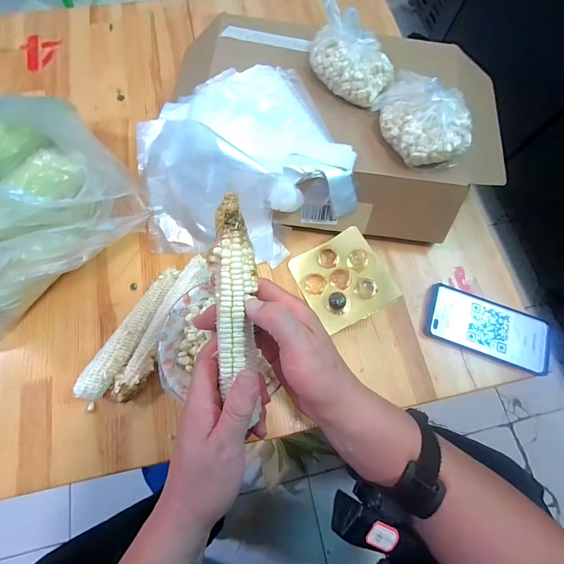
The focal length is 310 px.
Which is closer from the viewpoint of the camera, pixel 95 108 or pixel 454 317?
pixel 454 317

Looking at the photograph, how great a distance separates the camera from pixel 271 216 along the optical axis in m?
0.41

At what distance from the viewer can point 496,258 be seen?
0.46 metres

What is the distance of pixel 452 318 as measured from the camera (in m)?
0.43

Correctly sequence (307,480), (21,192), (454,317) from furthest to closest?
(307,480)
(454,317)
(21,192)

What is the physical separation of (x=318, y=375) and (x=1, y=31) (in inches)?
31.72

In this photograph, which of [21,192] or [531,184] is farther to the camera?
[531,184]

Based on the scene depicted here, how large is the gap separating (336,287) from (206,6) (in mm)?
594

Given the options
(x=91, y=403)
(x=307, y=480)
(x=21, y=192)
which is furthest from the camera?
(x=307, y=480)

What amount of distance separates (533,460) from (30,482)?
1158mm

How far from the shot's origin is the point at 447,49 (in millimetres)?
458

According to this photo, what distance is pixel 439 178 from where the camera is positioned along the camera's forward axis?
15.75 inches

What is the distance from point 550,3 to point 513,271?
783mm

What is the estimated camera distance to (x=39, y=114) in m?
0.35

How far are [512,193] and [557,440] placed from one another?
0.78 meters

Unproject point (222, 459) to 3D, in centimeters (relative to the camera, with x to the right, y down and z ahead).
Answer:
(-4.6, 13.5, 23.8)

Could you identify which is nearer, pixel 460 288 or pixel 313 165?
pixel 313 165

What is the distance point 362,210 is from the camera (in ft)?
1.39

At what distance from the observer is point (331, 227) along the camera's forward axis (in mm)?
436

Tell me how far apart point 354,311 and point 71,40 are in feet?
2.26

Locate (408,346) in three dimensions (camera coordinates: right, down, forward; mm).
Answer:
(168, 85, 418)

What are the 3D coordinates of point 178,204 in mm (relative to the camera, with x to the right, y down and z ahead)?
(-139, -104, 410)

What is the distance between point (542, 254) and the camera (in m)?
1.05
